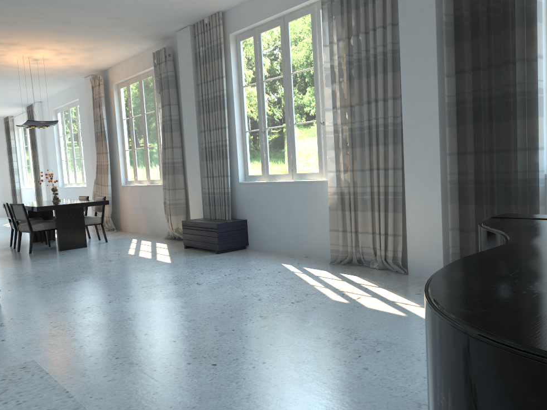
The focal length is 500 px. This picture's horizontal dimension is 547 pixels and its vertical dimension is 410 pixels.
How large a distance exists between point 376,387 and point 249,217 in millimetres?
4485

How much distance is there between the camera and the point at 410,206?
15.2ft

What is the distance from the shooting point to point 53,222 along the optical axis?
7.89m

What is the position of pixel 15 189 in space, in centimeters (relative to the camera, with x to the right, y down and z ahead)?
(-833, -51, 1597)

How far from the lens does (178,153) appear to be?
783 cm

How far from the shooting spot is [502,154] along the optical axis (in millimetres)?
4038

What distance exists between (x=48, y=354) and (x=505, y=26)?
4012mm

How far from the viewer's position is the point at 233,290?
177 inches

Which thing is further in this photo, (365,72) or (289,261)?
(289,261)

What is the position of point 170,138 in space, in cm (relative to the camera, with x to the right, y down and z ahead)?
(-162, -105, 780)

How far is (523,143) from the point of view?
379 cm

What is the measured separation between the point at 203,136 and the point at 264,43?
64.9 inches

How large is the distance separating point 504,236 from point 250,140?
525cm

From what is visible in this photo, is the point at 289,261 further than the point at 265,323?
Yes

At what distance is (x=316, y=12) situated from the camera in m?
5.60

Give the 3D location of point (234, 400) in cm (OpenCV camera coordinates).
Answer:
(-18, 93, 236)

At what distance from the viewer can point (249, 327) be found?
3.44 metres

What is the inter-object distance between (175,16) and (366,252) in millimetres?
4182

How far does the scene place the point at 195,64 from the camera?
7292mm

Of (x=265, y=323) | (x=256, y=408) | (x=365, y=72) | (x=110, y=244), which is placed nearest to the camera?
(x=256, y=408)

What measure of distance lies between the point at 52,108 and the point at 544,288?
13.5 meters

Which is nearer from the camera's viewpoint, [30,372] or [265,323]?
[30,372]

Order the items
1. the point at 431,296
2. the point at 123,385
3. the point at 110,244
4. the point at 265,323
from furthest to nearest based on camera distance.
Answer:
the point at 110,244
the point at 265,323
the point at 123,385
the point at 431,296
